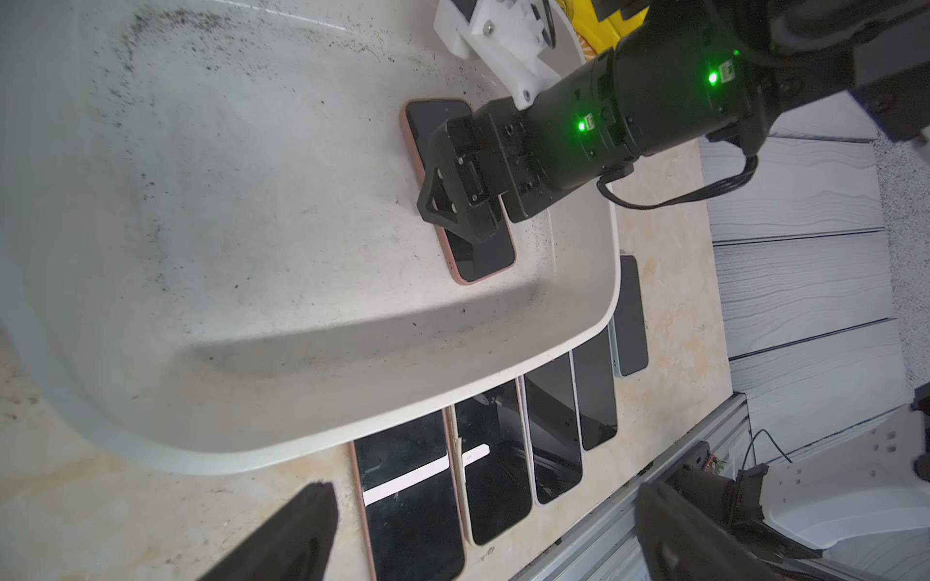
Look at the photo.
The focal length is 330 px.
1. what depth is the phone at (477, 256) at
11.4 inches
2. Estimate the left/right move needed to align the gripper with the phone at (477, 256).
Right: 0.2 inches
